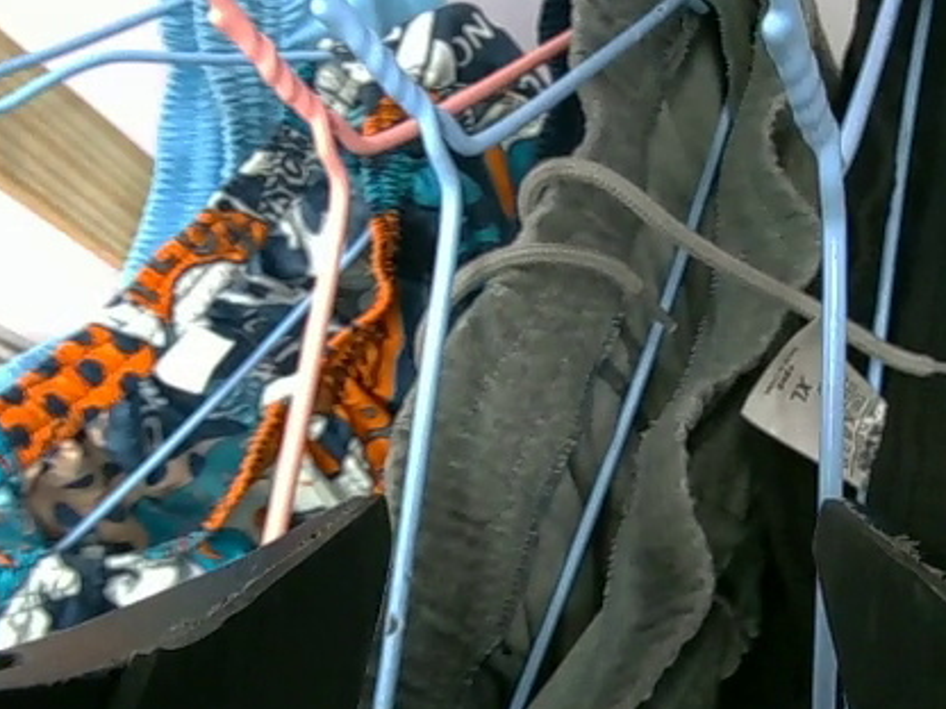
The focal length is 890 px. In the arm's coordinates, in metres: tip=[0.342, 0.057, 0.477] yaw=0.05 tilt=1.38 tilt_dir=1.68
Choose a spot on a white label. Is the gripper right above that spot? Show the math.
White label: pixel (783, 405)
Where the gripper would land: (724, 611)
Gap right in the image: about 0.020 m
Gap up in the image: about 0.060 m
Image right, in the arm's axes = (cos(yaw), sin(yaw)) = (cos(0.05), sin(0.05)) = (0.999, 0.050)
Image up, in the arm's axes = (-sin(yaw), cos(yaw)) = (-0.050, 0.999)
Move = gap right * image right + gap up * image up = 0.020 * (0.999, 0.050) + 0.060 * (-0.050, 0.999) = (0.017, 0.061) m
Goal = tip + move = (0.342, 0.057) + (0.017, 0.061) = (0.359, 0.118) m
Distance to move = sqrt(0.017^2 + 0.061^2) = 0.063 m
Lined up (within 0.02 m)? 0.063 >= 0.02, so no
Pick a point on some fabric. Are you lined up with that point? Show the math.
Fabric: pixel (642, 616)
Where the gripper would land: (724, 611)
Gap right in the image: about -0.022 m
Gap up in the image: about 0.000 m
Image right, in the arm's axes = (cos(yaw), sin(yaw)) = (cos(0.05), sin(0.05)) = (0.999, 0.050)
Image up, in the arm's axes = (-sin(yaw), cos(yaw)) = (-0.050, 0.999)
Move = gap right * image right + gap up * image up = -0.022 * (0.999, 0.050) + 0.000 * (-0.050, 0.999) = (-0.022, -0.001) m
Goal = tip + move = (0.342, 0.057) + (-0.022, -0.001) = (0.320, 0.056) m
Distance to move = sqrt((-0.022)^2 + (-0.001)^2) = 0.022 m
Lined up (within 0.02 m)? 0.022 >= 0.02, so no
